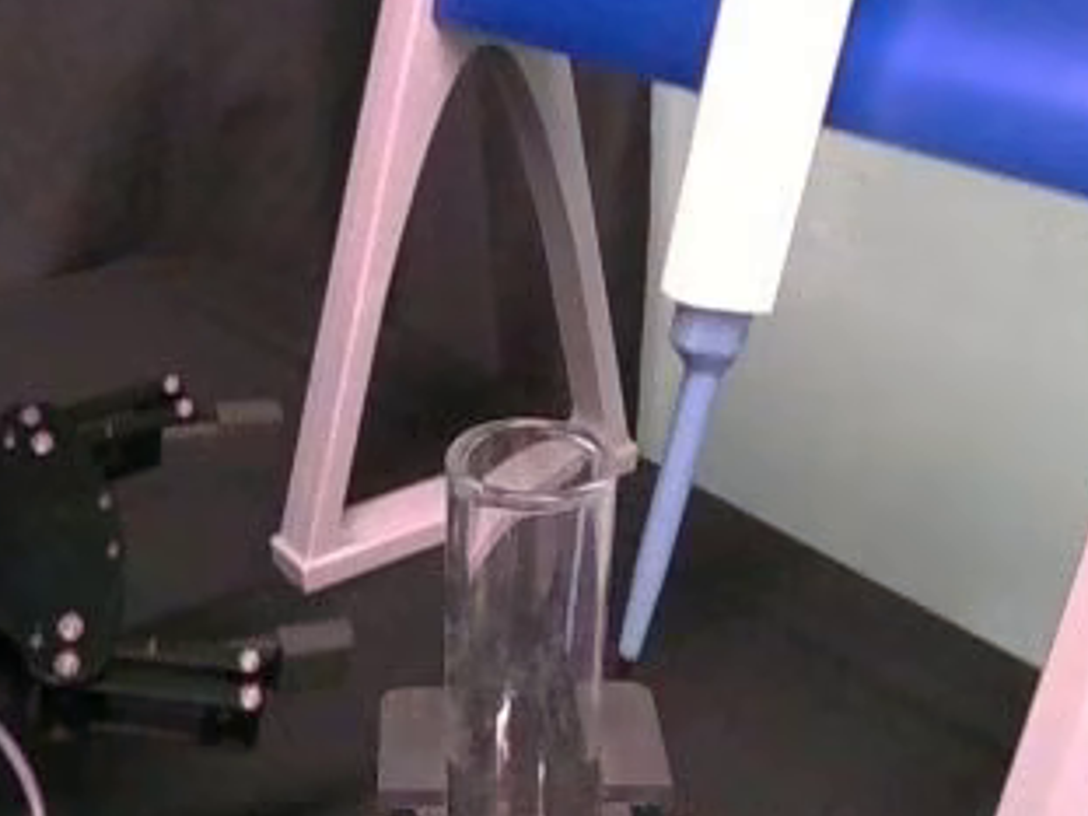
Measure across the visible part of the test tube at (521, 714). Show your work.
Actual size ≈ 1.5 cm
Opposite edges: (453, 714), (596, 714)
Apparent size = 596 − 453 = 143 px
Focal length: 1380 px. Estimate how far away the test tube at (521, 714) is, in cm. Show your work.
Distance from the camera = focal length × actual size / apparent size = 1380 × 1.5 / 143 = 14.5 cm
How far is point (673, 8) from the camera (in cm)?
37.2
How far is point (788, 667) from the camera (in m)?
0.465
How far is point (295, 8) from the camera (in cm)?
81.8
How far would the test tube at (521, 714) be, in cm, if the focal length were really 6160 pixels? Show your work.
Distance from the camera = focal length × actual size / apparent size = 6160 × 1.5 / 143 = 64.6 cm
